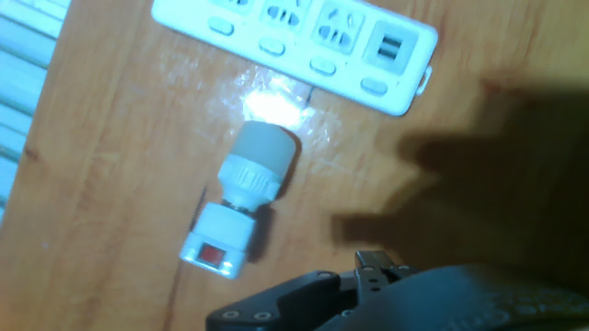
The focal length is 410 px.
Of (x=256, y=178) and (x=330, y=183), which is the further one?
(x=330, y=183)

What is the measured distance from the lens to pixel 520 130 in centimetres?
34.3

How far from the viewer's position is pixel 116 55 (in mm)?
362

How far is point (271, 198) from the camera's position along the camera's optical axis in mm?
319

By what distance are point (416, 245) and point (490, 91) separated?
0.465ft

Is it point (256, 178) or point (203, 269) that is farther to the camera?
point (203, 269)

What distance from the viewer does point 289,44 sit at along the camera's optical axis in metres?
0.321

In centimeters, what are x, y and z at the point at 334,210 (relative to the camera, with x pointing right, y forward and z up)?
(3.0, 36.2, -3.7)

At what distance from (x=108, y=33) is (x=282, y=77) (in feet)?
0.509

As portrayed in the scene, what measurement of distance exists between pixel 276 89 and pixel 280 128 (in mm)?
33

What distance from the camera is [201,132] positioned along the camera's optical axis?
36.4 centimetres

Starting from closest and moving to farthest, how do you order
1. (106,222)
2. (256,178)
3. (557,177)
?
(256,178) → (557,177) → (106,222)

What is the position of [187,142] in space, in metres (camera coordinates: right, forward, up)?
(-0.099, 0.366, 0.022)

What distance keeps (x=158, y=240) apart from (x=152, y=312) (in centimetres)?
6.8

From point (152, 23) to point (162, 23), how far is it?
3.6 centimetres

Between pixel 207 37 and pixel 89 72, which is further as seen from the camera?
pixel 89 72

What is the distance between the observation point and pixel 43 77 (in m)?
0.371

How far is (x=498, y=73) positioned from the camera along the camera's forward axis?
339 mm

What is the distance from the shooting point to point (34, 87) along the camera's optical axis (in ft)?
1.223

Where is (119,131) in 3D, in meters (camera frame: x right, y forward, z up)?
(-0.160, 0.369, 0.031)

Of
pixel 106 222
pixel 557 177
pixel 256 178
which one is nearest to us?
pixel 256 178

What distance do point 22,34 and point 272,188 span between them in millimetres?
267

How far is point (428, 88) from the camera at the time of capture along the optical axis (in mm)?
345
